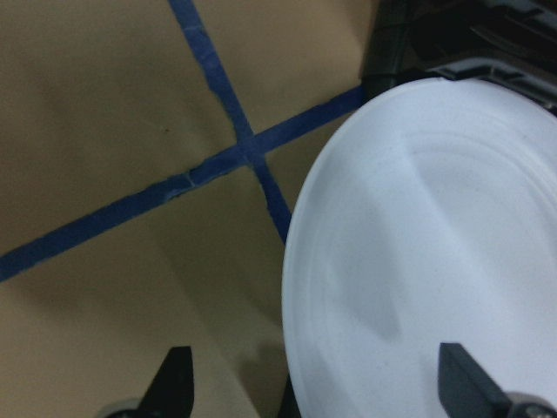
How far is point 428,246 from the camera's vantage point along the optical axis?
200 millimetres

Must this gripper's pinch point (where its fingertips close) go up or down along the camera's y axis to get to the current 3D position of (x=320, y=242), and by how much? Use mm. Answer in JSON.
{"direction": "up", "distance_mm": 43}

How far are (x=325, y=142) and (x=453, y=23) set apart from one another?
79mm

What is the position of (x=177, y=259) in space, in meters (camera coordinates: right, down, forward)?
(-0.047, 0.023, 0.181)

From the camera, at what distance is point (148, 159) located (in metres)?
0.175

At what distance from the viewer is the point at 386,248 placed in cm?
19.2

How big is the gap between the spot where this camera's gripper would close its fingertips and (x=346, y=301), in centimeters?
3.3

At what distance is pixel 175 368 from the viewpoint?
0.400ft

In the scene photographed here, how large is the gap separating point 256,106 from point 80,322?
0.122 m

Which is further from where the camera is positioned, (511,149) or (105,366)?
(511,149)

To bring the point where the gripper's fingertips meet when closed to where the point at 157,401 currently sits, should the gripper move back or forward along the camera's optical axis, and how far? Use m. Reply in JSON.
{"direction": "back", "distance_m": 0.055}

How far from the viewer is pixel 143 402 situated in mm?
105

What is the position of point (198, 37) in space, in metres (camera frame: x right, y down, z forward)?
(-0.037, -0.075, 0.178)

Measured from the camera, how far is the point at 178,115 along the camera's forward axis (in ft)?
0.585

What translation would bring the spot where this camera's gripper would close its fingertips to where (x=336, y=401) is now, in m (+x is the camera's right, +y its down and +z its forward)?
(0.011, 0.024, 0.012)

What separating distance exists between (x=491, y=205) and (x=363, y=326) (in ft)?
0.314

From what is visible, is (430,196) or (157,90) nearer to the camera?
(157,90)

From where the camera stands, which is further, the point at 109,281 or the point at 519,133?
the point at 519,133

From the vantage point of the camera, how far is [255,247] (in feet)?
0.626

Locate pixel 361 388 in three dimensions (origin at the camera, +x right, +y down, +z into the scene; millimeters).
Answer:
(35, 81, 180)

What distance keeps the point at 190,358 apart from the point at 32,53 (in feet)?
0.440

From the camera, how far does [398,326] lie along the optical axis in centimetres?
19.2

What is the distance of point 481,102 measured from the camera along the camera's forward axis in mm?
191

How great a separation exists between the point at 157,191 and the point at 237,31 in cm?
8.0

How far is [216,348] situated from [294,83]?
131 mm
